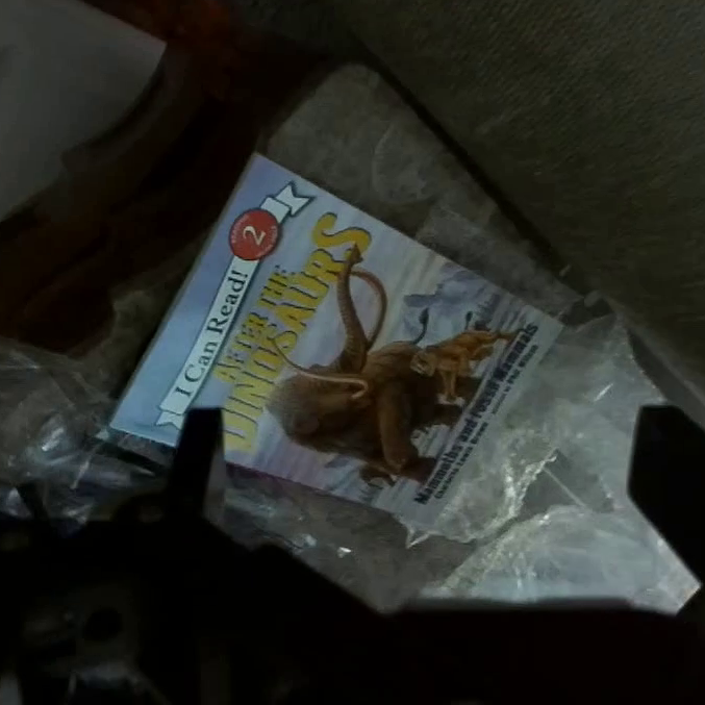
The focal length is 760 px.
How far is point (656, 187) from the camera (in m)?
0.32
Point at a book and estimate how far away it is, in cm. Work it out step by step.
Pixel: (360, 352)
Edge pixels: (278, 476), (409, 238)
Size in pixels = √((409 − 278)² + (476 − 238)²) = 272 px
Actual size ≈ 15.3 cm
Depth = focal length × actual size ÷ size in pixels = 760 × 15.3 ÷ 272 = 42.8 cm
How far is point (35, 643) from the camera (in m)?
0.10
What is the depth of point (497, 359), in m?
0.46
